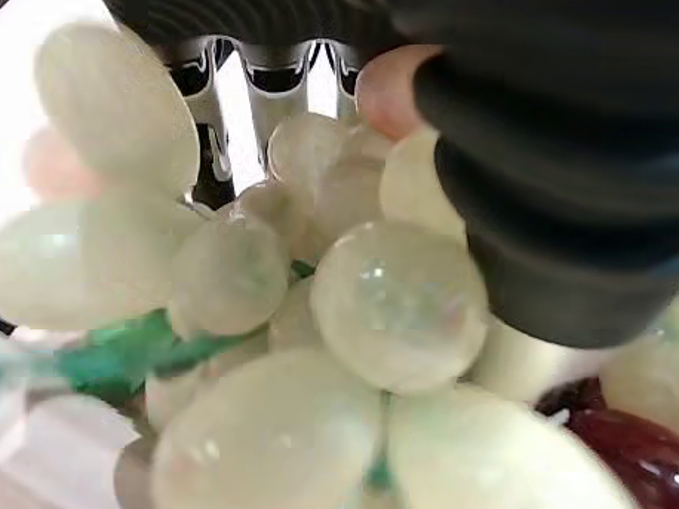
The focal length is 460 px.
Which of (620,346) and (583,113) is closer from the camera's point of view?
(583,113)

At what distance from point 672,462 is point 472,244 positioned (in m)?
0.048

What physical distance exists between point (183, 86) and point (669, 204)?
3.47 inches

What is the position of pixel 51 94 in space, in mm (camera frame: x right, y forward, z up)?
(-47, 75, 26)

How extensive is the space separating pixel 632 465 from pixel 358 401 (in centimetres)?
4.6

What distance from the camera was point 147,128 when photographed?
77mm

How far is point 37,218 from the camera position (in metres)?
0.071

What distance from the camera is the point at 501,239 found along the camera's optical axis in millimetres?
65

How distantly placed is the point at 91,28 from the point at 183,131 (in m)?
0.021

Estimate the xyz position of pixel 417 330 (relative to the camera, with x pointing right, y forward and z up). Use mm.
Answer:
(11, 65, -11)

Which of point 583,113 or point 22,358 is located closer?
point 583,113

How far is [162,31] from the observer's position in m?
0.087

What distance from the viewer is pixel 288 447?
62 mm

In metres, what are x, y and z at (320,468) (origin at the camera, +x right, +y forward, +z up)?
(-0.003, 0.062, -0.030)

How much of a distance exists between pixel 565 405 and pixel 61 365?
0.097m

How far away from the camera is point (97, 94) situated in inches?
2.95

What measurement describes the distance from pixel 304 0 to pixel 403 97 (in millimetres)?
22

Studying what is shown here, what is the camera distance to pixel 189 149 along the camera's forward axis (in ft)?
0.270

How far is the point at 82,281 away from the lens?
0.227ft

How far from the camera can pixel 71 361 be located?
8.7 cm

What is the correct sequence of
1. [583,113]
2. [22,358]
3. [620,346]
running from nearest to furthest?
1. [583,113]
2. [620,346]
3. [22,358]

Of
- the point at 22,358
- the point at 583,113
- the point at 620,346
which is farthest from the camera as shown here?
the point at 22,358

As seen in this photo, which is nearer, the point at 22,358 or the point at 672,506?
the point at 672,506
